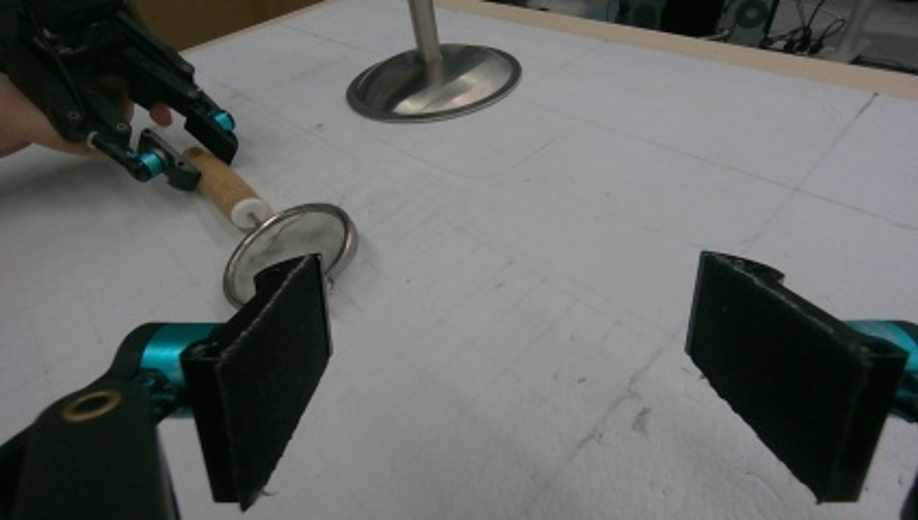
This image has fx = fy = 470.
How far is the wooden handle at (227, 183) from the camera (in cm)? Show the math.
Physical span ≈ 2.1 cm
Endpoints: (212, 198), (237, 174)
Span in the image = √((237 - 212)² + (198 - 174)²) = 35 px
Distance from the camera = focal length · physical span / span in the image = 470 · 2.1 / 35 = 28.2 cm
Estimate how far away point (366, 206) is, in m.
0.278
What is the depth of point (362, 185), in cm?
29.6
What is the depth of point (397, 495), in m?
0.158
